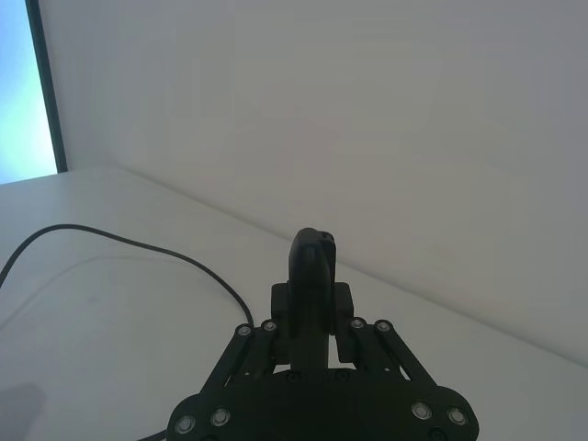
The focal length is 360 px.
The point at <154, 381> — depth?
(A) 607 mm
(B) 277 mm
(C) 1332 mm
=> B
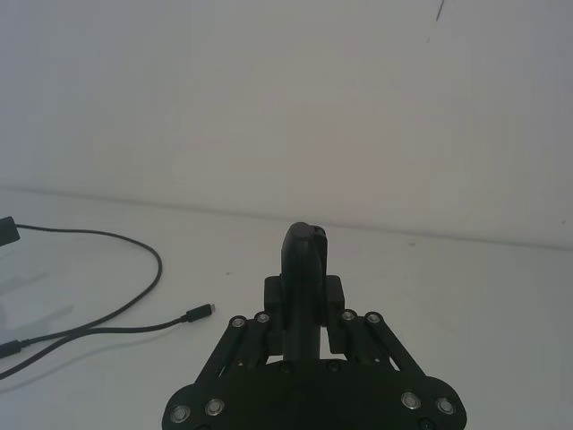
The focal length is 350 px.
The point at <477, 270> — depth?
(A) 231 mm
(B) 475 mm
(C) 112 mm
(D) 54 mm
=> B
